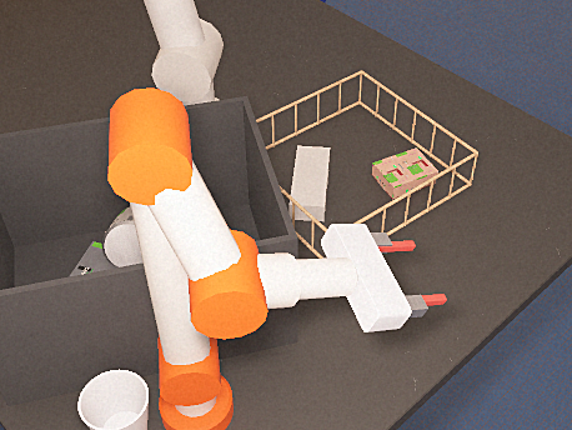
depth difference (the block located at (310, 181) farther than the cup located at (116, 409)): 0.27 meters
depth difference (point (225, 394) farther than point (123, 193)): 0.33 meters
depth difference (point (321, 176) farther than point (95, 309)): 0.35 meters
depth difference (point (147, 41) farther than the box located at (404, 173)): 0.34 meters
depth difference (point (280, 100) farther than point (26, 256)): 0.28 meters
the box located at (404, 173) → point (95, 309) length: 0.60 meters
